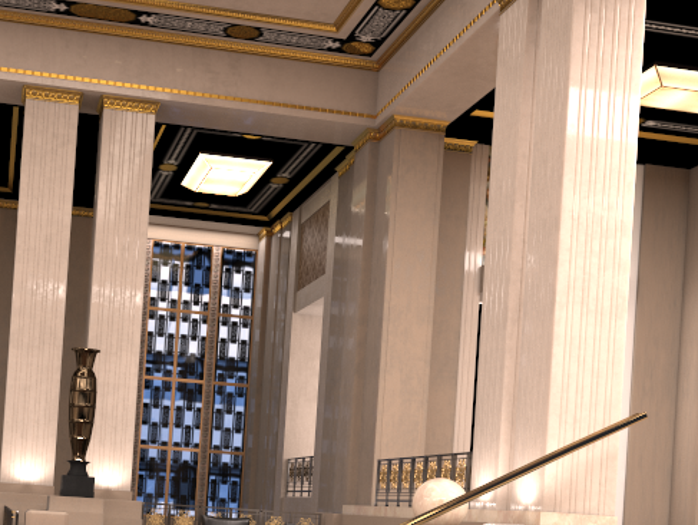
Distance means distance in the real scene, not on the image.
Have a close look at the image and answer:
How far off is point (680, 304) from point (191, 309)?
958cm

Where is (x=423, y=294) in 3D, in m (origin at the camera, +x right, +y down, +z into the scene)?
(1.00, 0.45, 17.39)

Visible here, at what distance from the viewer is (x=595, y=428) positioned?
11.5 metres

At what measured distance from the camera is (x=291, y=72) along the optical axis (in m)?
18.0

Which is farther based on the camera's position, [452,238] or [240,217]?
[240,217]

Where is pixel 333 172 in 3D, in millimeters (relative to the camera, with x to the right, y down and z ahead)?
(-268, -1385, 20624)

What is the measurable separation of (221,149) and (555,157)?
9081mm

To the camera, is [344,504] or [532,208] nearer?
[532,208]

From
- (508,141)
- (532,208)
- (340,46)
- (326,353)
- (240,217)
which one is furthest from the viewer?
(240,217)

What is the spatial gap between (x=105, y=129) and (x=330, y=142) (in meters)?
3.46

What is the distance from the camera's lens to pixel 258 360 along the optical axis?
24.2m

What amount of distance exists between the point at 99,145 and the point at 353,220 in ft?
12.3

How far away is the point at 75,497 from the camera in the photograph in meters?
15.1

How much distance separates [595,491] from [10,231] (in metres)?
14.9

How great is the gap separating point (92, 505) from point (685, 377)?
8.97 m

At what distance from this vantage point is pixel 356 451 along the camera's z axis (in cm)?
1748

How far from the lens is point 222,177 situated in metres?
21.0

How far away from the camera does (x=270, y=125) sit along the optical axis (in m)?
18.4

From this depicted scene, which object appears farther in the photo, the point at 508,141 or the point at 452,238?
the point at 452,238

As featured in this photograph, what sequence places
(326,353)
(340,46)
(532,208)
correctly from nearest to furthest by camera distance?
(532,208), (340,46), (326,353)

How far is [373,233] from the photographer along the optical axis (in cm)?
1810

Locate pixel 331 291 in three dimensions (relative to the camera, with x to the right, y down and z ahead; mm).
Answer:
(-271, 461, 19977)

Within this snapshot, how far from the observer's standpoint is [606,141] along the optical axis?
12.0 meters
